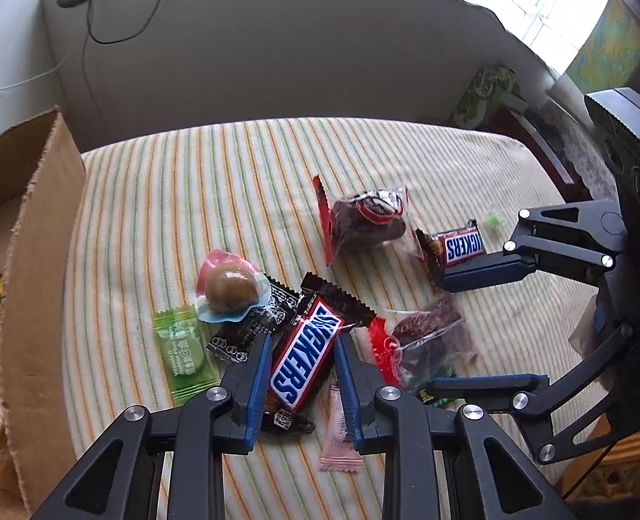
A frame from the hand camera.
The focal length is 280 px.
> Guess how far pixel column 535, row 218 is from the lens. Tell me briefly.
Approximately 5.0 inches.
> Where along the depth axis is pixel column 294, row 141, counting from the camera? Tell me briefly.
It's about 8.1 inches away.
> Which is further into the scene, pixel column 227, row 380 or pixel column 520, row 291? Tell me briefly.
Farther: pixel column 520, row 291
